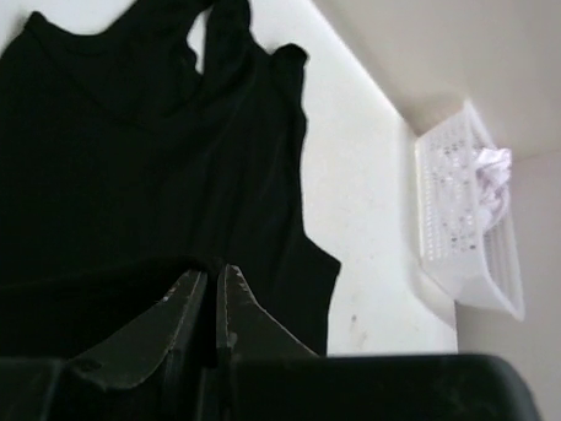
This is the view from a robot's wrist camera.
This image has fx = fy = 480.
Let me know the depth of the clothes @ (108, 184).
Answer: Around 33.4 cm
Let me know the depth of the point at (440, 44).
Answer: Around 79.2 cm
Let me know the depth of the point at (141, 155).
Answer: Around 36.4 cm
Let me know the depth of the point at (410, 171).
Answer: Around 86.9 cm
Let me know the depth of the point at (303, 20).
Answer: Around 65.5 cm
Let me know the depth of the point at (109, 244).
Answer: Around 32.3 cm
